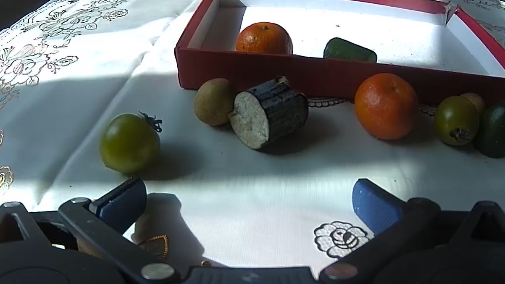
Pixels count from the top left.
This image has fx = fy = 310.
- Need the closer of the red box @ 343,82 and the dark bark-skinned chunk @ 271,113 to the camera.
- The dark bark-skinned chunk.
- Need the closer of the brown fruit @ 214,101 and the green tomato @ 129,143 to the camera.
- The green tomato.
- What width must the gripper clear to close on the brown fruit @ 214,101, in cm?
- 2.4 centimeters.
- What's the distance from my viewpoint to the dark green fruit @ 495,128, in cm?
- 16.6 centimeters.
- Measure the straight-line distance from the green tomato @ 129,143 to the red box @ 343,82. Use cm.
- 14.5 centimeters.
